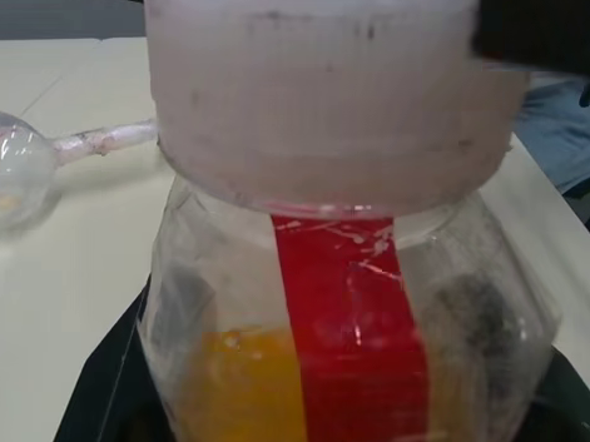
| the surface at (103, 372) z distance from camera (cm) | 6.4 |
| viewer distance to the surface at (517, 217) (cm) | 29.8 |
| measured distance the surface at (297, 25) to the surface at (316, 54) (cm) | 0.5 |
